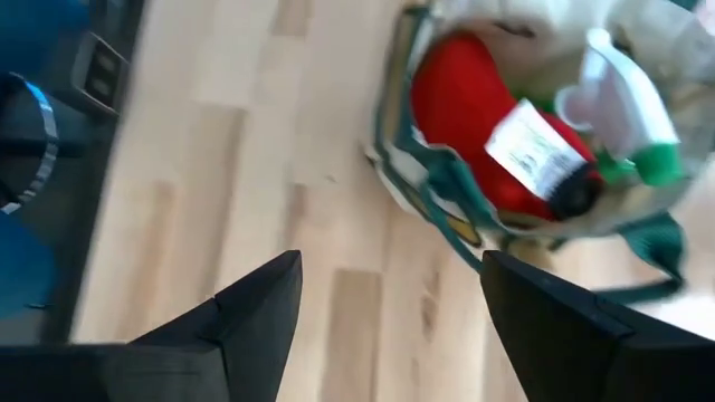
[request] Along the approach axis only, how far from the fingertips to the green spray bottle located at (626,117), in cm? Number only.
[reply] 7.1
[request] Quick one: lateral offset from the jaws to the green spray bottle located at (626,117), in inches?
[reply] right: 4.3
